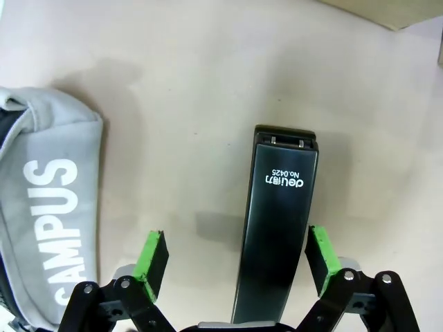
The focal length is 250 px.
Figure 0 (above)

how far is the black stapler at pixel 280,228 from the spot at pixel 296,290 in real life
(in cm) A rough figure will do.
9cm.
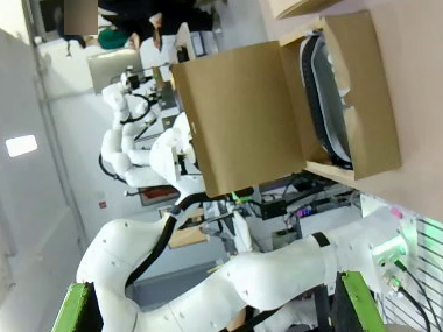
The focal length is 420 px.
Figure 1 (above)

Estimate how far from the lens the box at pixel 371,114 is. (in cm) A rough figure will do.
59cm.
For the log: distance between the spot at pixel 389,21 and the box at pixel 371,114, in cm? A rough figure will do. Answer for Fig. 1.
14cm.
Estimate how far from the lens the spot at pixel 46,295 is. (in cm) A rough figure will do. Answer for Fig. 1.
383cm.
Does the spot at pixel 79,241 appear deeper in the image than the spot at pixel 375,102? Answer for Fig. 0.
Yep.
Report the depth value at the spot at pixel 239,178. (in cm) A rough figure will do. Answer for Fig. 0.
15cm.
